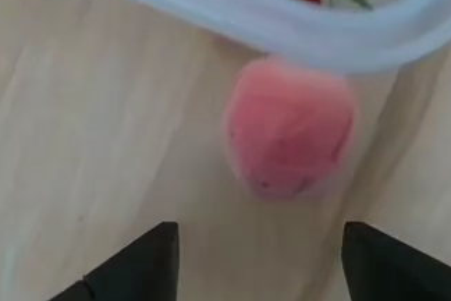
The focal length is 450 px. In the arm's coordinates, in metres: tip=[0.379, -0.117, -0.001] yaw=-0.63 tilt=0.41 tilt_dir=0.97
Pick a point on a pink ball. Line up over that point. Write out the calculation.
Pink ball: pixel (301, 155)
Spot straight below the gripper: (263, 244)
Offset right in the image ≈ 0.006 m
Offset up in the image ≈ 0.021 m
Image right, in the arm's axes = (cos(yaw), sin(yaw)) = (cos(-0.63), sin(-0.63)) = (0.808, -0.589)
Image up, in the arm's axes = (-sin(yaw), cos(yaw)) = (0.589, 0.808)
Move = offset right · image right + offset up · image up = 0.006 · (0.808, -0.589) + 0.021 · (0.589, 0.808) = (0.017, 0.013) m
Target = tip + move = (0.379, -0.117) + (0.017, 0.013) = (0.396, -0.104) m
Length of the move = √(0.017² + 0.013²) = 0.021 m
Lined up already (within 0.02 m)? 0.021 ≥ 0.02, so no
